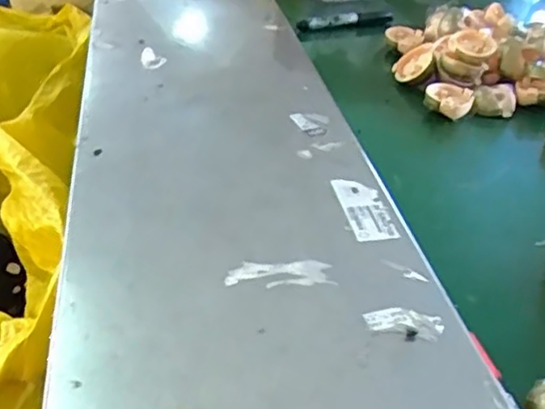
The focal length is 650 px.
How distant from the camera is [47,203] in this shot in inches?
24.24

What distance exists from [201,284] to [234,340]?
5.5 centimetres

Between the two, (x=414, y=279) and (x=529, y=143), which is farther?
(x=529, y=143)

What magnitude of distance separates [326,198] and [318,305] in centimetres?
11.8

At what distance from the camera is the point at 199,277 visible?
0.428 m

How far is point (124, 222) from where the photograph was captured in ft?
1.585

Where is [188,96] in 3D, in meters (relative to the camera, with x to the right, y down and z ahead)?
(-0.082, -0.107, 0.641)

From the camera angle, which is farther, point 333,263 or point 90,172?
point 90,172

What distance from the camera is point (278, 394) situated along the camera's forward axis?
0.349 m

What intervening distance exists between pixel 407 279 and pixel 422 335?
0.049m

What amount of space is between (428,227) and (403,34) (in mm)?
363

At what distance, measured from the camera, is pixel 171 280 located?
42.8 centimetres

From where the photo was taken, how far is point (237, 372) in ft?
1.189

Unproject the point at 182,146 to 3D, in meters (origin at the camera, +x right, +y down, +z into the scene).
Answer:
(-0.079, -0.051, 0.573)

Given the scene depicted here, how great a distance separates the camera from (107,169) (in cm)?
53.6

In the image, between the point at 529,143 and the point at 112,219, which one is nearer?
the point at 112,219

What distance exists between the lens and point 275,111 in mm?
613

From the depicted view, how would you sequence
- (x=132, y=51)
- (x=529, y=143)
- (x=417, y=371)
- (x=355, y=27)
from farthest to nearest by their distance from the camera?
(x=355, y=27), (x=132, y=51), (x=529, y=143), (x=417, y=371)

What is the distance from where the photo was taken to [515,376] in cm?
41.0

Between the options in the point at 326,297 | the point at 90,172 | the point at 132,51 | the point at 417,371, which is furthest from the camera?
the point at 132,51

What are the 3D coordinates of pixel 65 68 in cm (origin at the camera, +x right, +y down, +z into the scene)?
(-32.2, -21.3, 102.0)

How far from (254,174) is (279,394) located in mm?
225

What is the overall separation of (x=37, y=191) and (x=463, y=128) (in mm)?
423
